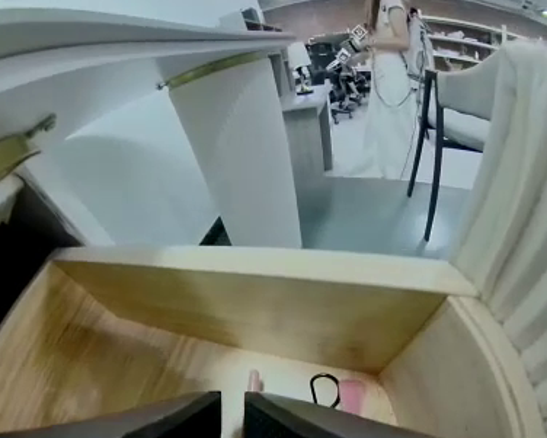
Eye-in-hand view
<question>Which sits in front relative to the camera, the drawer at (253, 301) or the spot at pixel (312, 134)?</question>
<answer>The drawer at (253, 301).</answer>
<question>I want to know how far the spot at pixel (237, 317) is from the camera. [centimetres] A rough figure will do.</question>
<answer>Approx. 11 centimetres.</answer>
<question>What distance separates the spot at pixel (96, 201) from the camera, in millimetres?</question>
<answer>Approx. 531 millimetres.</answer>
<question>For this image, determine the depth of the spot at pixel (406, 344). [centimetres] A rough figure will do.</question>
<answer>Approx. 9 centimetres.</answer>
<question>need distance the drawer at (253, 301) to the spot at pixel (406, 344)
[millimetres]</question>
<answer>Approx. 77 millimetres.</answer>
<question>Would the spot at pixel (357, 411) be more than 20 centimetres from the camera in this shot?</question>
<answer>Nope.</answer>
